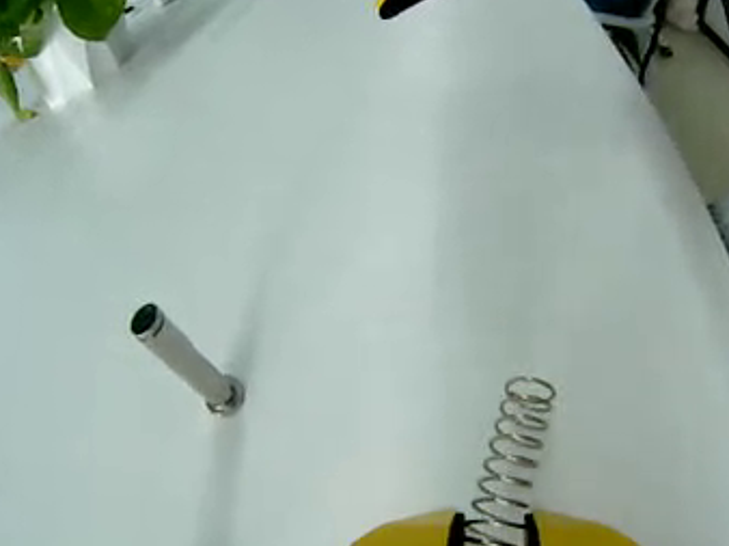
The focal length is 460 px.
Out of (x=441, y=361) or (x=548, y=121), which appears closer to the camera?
(x=441, y=361)

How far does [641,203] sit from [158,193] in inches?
10.97

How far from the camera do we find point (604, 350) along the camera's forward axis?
15.4 cm

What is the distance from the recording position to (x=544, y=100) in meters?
0.260

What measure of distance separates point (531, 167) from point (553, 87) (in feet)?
0.303

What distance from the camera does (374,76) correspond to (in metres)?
0.306

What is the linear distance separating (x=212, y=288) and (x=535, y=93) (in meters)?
0.224

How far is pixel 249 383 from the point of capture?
0.175 metres

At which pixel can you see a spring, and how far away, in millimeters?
[512, 449], 139 millimeters

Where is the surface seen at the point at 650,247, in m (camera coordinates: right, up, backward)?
(0.129, 0.014, -0.179)

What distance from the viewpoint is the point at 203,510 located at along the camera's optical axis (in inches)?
5.77

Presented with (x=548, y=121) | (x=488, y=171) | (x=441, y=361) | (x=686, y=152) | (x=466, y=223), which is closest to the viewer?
(x=441, y=361)

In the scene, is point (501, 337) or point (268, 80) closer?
point (501, 337)

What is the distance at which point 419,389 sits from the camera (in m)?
0.160

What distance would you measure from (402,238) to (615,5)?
2.906 ft

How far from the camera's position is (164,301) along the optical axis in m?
0.212

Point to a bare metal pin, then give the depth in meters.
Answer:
(184, 357), 0.141 meters

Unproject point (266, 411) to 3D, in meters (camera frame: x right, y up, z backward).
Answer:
(-0.039, -0.051, -0.166)

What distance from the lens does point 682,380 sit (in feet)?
0.454
